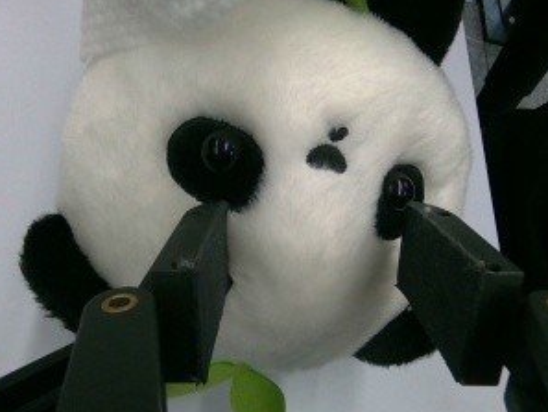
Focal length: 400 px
Please report how much more distance separates the camera from pixel column 222, row 272 than from pixel column 124, row 313.
=> Around 3.1 cm, I think.
Please report how much more distance separates the camera from pixel column 47, row 65 than from pixel column 124, row 84.
=> Around 9.6 cm, I think.
need distance pixel column 421, row 71 to pixel column 124, row 313
=> Around 9.9 cm, point to point.
Distance, pixel column 222, row 272 to pixel column 456, row 141?
=> Around 6.9 cm.
Pixel column 47, row 65 and pixel column 331, row 322: distance?
=> Roughly 20.1 cm.
